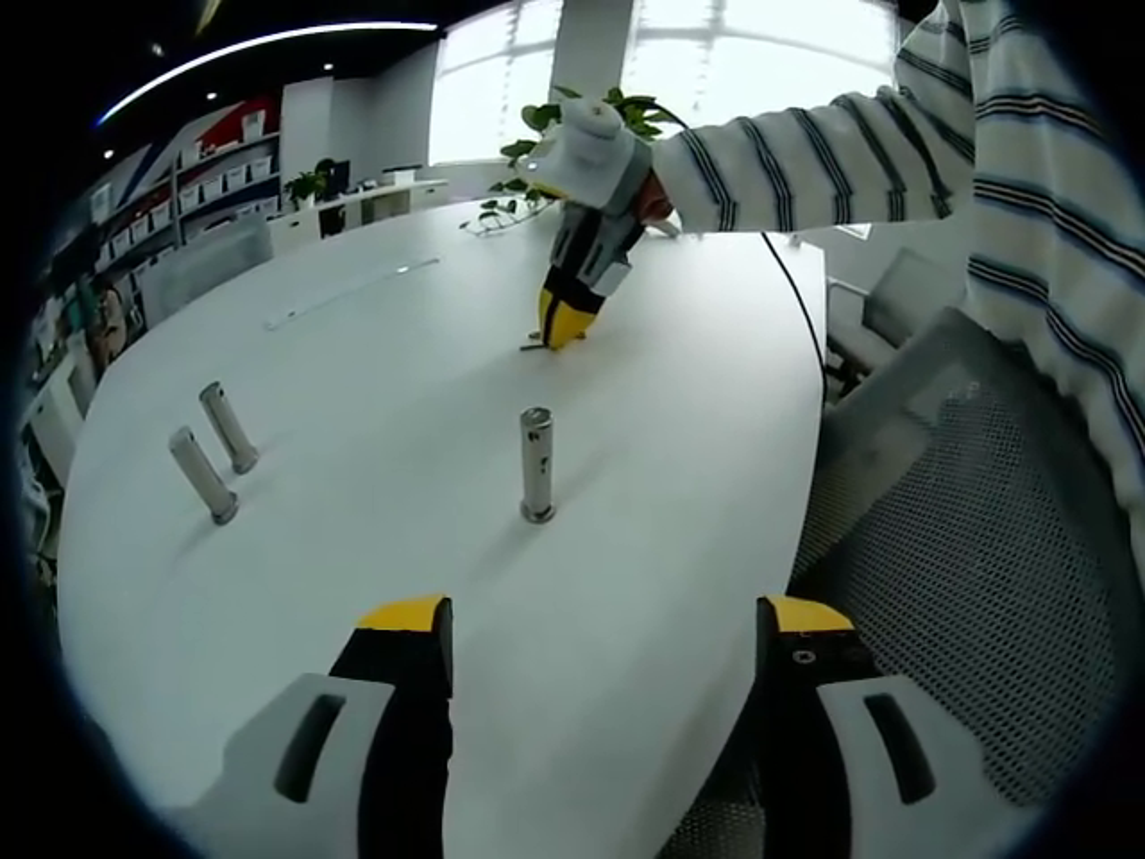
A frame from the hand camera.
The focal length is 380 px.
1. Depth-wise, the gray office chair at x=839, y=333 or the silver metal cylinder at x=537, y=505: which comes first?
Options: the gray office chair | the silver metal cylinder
the silver metal cylinder
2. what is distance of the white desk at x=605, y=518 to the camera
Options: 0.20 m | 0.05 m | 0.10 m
0.20 m
